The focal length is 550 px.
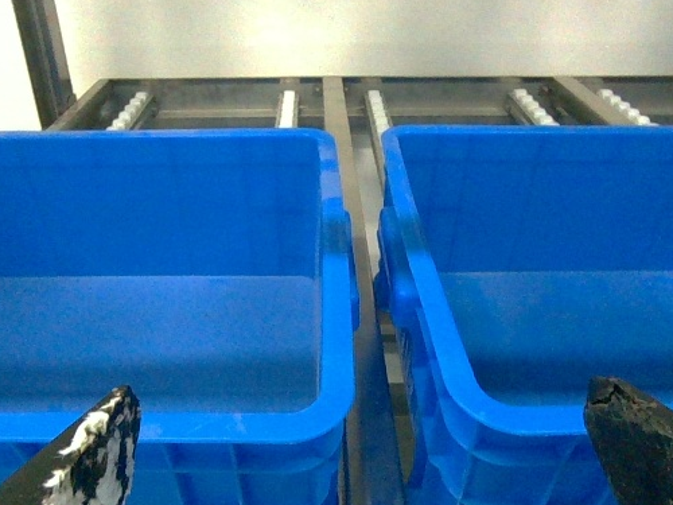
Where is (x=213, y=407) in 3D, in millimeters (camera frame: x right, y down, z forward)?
(-99, 125, 427)

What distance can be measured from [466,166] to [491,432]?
1.029 ft

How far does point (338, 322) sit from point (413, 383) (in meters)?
0.078

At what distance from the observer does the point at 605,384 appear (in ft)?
0.330

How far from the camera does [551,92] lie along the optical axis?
1090 mm

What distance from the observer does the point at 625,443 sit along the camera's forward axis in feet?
0.301

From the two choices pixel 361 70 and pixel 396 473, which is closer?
pixel 396 473

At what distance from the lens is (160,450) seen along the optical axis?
220 mm

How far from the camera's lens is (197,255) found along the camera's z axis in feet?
1.756

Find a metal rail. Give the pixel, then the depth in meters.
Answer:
(372, 408), 0.401 meters

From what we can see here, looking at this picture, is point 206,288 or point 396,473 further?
point 206,288

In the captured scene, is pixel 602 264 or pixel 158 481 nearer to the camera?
pixel 158 481

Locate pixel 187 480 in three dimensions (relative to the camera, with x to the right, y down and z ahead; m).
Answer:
(-0.067, 0.102, 0.236)

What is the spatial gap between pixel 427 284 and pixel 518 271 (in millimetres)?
302

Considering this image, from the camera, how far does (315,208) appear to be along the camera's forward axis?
19.78 inches

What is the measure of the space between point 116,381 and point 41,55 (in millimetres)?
665

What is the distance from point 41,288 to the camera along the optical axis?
53.4 cm

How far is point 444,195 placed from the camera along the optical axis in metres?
0.509
